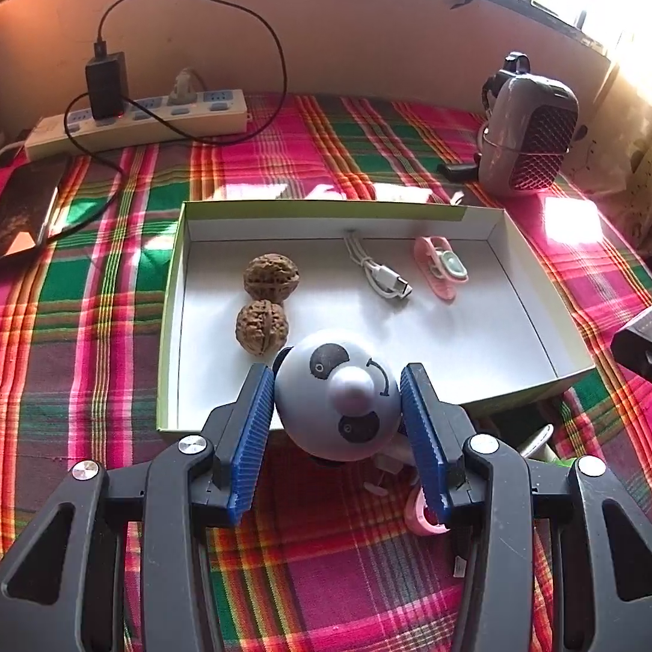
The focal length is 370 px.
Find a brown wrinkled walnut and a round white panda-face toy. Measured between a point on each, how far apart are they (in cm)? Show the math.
Brown wrinkled walnut: at (260, 322), depth ≈ 18.4 cm
Round white panda-face toy: at (337, 397), depth ≈ 10.6 cm
Gap in the image plane ≈ 4.0 cm
Depth gap = 18.4 − 10.6 = 7.8 cm
Distance = √(gap in the image plane² + depth gap²) = √(4.0² + 7.8²) = 8.8 cm
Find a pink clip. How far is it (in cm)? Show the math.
Pixel: (437, 262)
Edge pixels: (424, 275), (456, 255)
Apparent size = √((456 − 424)² + (275 − 255)²) = 38 px
Physical size ≈ 2.6 cm
Distance from the camera = focal length × physical size ÷ apparent size = 370 × 2.6 ÷ 38 = 25.3 cm
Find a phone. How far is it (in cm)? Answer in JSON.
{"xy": [36, 189], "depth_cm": 24.6}
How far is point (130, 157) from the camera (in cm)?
31.2
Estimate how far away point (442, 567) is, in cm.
13.3
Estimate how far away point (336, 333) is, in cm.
12.3
